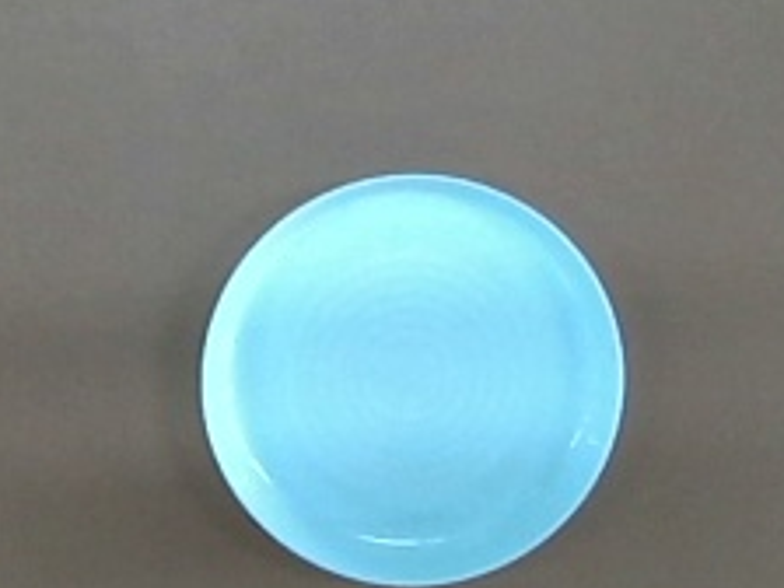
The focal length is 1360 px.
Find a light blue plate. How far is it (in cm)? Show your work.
Location: (414, 376)
Opposite edges: (265, 527), (559, 233)
Size in the image = sqrt((559 - 265)**2 + (527 - 233)**2) = 416 px
Actual size ~ 18.4 cm
Distance = focal length * actual size / size in the image = 1360 * 18.4 / 416 = 60.2 cm
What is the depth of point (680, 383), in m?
0.614
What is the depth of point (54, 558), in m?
0.627
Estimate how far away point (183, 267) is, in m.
0.611
